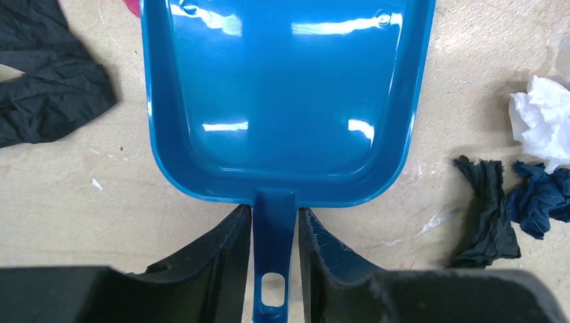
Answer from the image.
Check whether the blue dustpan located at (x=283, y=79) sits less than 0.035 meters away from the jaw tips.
no
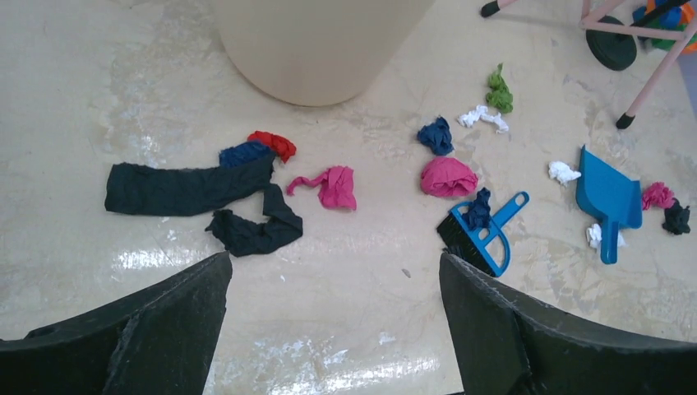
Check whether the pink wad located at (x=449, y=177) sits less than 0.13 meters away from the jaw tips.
no
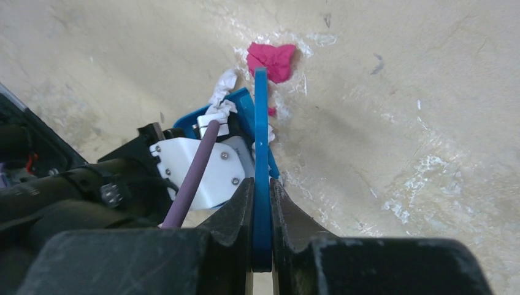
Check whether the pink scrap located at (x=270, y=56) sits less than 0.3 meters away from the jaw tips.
yes
